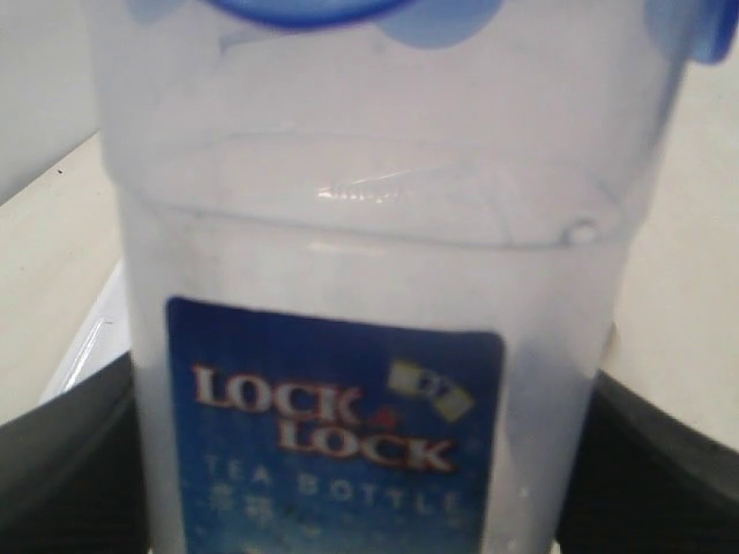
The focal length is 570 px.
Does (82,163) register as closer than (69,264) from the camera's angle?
No

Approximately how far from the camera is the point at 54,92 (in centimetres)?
61.4

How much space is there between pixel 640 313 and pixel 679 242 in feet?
0.20

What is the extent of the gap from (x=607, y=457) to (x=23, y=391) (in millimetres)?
302

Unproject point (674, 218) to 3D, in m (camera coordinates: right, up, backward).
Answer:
(0.166, 0.017, -0.309)

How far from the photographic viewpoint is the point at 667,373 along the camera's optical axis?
227mm

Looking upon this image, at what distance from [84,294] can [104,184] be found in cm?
18.9

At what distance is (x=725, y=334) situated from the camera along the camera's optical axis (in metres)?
0.24

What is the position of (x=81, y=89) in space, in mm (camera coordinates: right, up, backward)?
(-324, 184, -652)

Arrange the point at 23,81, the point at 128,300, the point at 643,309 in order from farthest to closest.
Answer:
the point at 23,81, the point at 128,300, the point at 643,309

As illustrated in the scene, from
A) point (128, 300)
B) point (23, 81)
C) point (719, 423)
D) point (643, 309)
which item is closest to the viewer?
point (719, 423)

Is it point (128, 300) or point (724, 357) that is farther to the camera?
point (128, 300)

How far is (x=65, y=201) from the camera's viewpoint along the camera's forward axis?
0.51 meters

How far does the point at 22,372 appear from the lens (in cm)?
31.1

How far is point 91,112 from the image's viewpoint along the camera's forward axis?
0.67 m

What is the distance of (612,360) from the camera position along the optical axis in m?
0.24

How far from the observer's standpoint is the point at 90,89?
0.67 meters

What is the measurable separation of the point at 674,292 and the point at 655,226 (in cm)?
5.6

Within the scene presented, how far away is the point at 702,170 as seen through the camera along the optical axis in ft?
1.13

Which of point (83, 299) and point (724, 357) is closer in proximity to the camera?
point (724, 357)

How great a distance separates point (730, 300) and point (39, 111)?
0.62 metres

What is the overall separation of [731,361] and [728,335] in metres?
0.01

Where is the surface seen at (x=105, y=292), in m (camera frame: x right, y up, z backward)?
(-0.161, -0.026, -0.353)
